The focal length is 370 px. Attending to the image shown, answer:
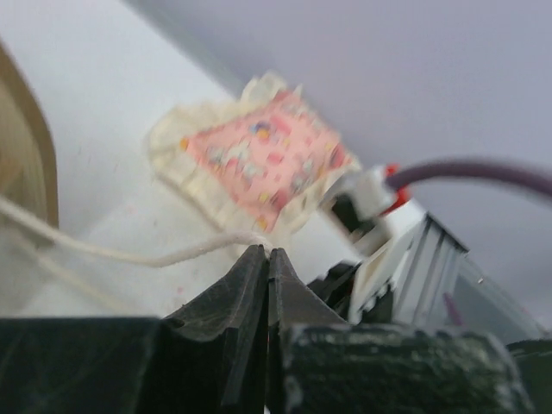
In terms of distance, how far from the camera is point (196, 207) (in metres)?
0.417

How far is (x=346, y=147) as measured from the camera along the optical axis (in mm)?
581

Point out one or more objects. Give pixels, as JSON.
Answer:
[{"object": "cream tie string", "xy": [116, 254]}]

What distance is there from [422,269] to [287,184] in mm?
258

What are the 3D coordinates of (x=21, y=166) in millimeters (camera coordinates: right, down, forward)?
(-156, -25, 228)

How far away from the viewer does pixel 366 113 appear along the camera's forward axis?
1.737 feet

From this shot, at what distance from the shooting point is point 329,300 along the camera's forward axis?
19.9cm

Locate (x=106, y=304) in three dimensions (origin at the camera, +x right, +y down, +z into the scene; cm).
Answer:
(-15.1, 8.7, 33.2)

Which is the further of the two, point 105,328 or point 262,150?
point 262,150

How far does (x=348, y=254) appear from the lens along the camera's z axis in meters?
0.483

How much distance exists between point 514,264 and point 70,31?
2.283 ft

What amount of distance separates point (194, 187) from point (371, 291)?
246 mm

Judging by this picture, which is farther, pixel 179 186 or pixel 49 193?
pixel 179 186

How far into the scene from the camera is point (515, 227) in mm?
528

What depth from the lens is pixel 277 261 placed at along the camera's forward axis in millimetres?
123

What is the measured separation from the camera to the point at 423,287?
20.48 inches

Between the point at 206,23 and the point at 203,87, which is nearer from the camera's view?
the point at 203,87

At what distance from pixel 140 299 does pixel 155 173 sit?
0.460 ft
